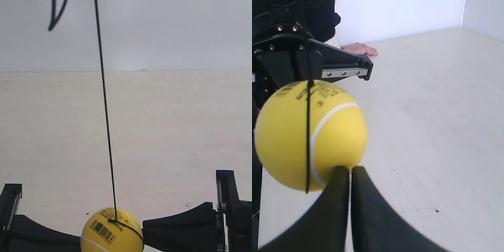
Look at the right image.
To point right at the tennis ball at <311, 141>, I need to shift 0.02 m to the left and 0.02 m up.
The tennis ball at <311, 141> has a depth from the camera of 0.11 m.
